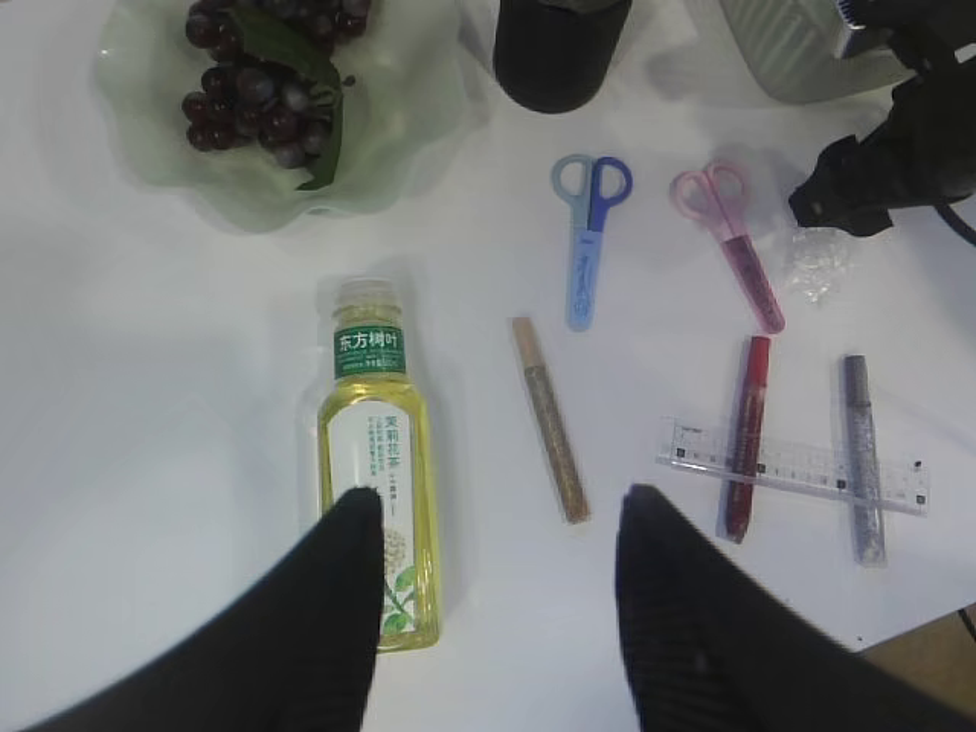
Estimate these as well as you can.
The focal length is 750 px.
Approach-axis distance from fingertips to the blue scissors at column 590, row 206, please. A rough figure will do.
Roughly 15 in.
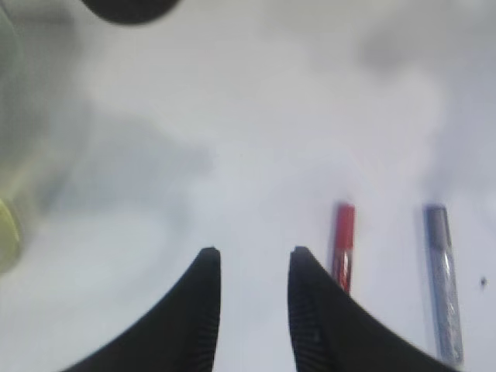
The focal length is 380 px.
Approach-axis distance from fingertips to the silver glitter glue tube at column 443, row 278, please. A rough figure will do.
Roughly 5 in.
